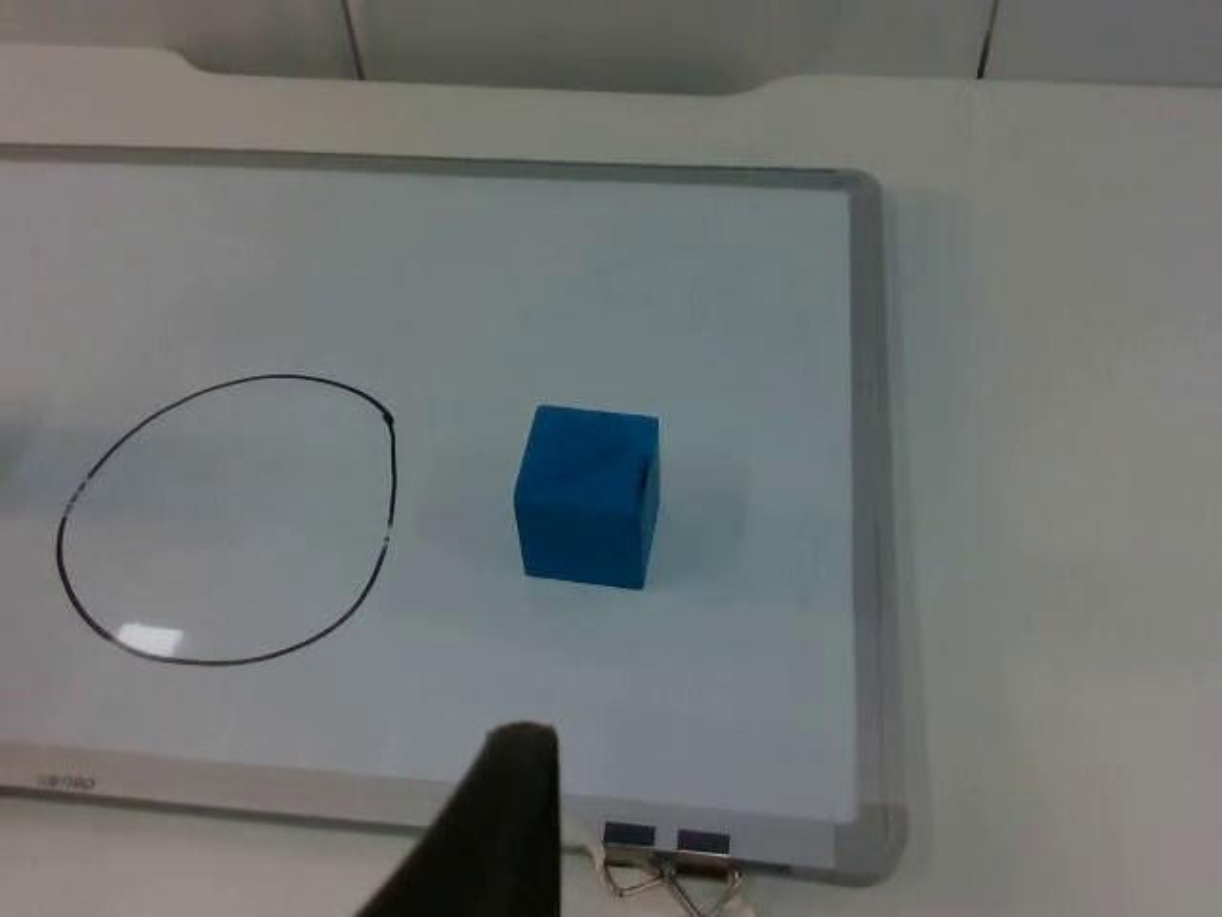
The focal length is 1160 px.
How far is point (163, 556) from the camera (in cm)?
49.0
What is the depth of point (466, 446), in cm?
52.2
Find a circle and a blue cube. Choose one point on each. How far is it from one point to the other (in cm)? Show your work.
Circle: at (222, 539), depth ≈ 49.4 cm
Blue cube: at (587, 495), depth ≈ 43.0 cm
Difference across the image ≈ 15.6 cm
Depth difference = 49.4 - 43.0 = 6.4 cm
Straight-line distance = √(difference across the image² + depth difference²) = √(15.6² + 6.4²) = 16.9 cm
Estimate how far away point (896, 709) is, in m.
0.429
